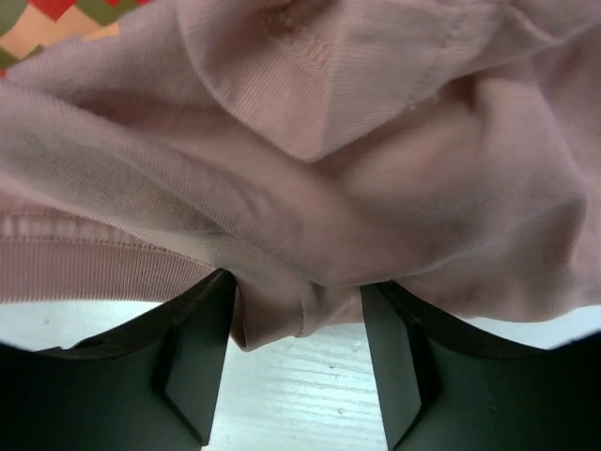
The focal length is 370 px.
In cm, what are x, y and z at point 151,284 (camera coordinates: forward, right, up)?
(12.8, -5.1, -2.1)

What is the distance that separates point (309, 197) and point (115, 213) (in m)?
0.057

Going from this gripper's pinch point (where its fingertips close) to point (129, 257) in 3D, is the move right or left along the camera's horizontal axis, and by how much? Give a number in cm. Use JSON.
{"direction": "left", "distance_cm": 5.7}

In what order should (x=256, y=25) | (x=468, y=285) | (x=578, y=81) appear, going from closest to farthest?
(x=256, y=25) < (x=578, y=81) < (x=468, y=285)

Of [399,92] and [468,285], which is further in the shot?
[468,285]

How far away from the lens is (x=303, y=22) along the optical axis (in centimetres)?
8.8

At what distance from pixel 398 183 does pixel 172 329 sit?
0.233 feet

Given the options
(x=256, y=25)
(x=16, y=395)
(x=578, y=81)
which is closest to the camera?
(x=16, y=395)

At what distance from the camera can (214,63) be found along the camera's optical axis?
0.089 metres

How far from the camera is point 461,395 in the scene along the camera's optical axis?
5.8 centimetres

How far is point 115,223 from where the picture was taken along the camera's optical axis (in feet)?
0.368

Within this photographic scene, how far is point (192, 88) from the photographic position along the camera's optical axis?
0.099m

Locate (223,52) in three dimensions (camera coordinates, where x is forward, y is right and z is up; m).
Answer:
(0.088, -0.018, 0.041)

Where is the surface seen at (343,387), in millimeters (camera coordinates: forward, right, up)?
(168, 21, -75)

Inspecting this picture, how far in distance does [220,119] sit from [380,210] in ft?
0.175

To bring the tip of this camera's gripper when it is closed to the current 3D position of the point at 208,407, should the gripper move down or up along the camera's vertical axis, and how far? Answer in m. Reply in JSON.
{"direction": "down", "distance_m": 0.034}

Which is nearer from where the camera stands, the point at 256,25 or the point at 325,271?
the point at 256,25

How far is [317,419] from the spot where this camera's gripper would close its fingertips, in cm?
7.6

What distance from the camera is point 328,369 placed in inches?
6.54

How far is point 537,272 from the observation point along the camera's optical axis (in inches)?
4.82

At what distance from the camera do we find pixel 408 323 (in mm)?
88

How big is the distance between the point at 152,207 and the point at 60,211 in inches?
1.30

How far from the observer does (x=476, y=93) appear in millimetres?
102

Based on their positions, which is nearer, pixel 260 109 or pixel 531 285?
pixel 260 109

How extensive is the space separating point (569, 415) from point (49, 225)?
0.134m

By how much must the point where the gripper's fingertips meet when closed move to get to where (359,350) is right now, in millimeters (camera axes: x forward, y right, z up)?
(14, 27, -35)

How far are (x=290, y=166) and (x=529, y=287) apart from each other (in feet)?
0.302
